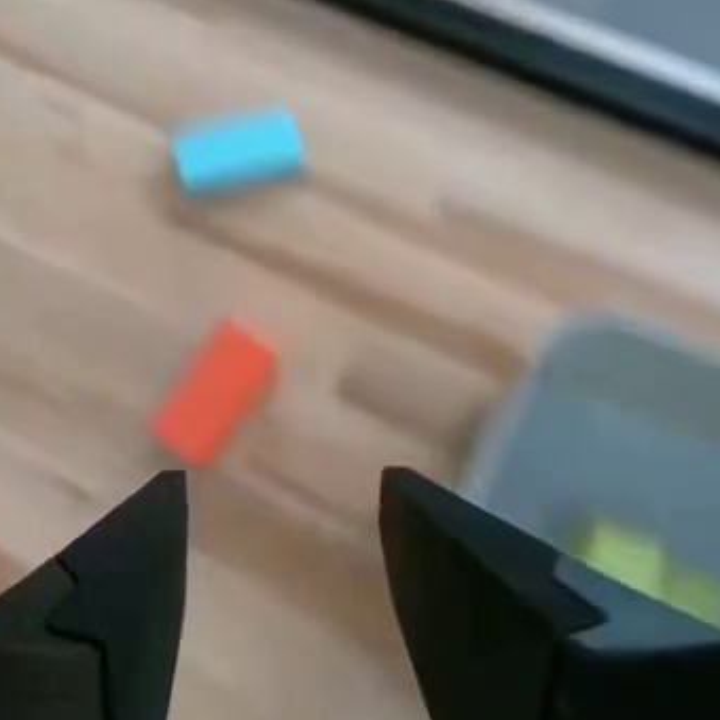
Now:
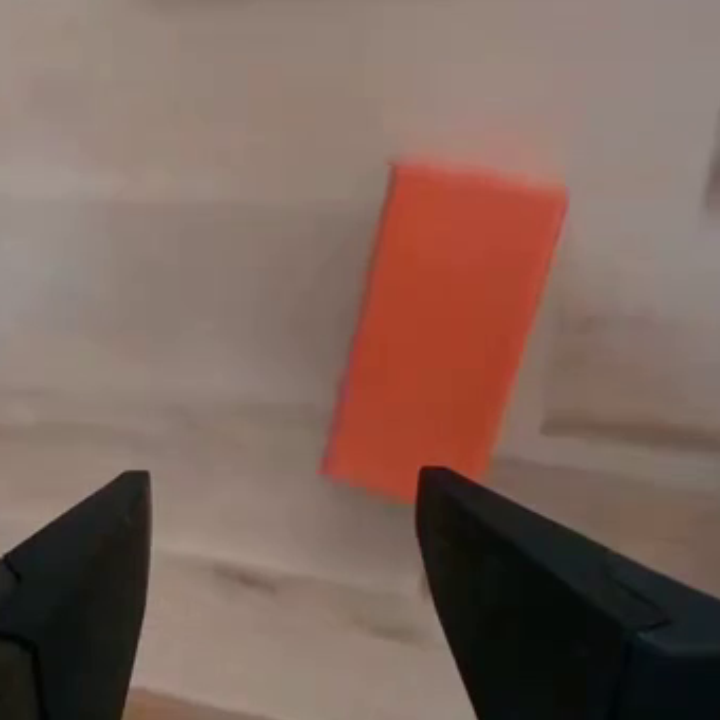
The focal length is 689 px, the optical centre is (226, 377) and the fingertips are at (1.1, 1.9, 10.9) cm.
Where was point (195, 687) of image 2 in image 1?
[11, 542]
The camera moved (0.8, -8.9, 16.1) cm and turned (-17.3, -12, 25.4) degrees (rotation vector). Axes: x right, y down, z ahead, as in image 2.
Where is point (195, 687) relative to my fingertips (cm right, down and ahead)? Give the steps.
In image 1: (11, 542)
Lens distortion: small
Without the rotation = (11, 542) rotated by (17.3, 12, -25.4) degrees = (204, 375)
Shift in y = 375 - 687 = -312 px
Pixels from centre = 375 - 377 = -2 px
Depth = (focal length · move down - pixels from centre · move ahead) / shift = (689 · (-8.9) - (-2) · 16.1) / (-312) = (-6132.1 - (-32.2)) / (-312) = -6099.9 / (-312) = 19.6 cm
Right of the camera = (x - centre x) · depth / focal length = (195 - 226) · 19.6 / 689 = -0.9 cm
Down from the camera = (y - centre y) · depth / focal length = (687 - 377) · 19.6 / 689 = 8.8 cm
Offset = (right, down, depth) - fingertips = (-0.9, 8.8, 19.6) - (1.1, 1.9, 10.9) = (-2.0, 6.9, 8.7) cm
Between the fingers? no
